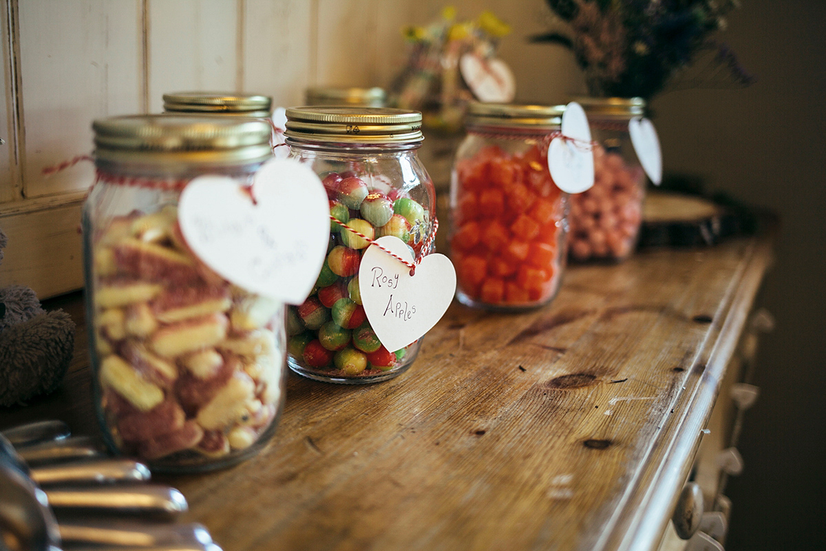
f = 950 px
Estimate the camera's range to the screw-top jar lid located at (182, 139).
43.2 centimeters

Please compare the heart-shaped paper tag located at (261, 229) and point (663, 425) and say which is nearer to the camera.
the heart-shaped paper tag located at (261, 229)

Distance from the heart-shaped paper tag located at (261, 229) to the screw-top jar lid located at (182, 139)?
5.5 centimeters

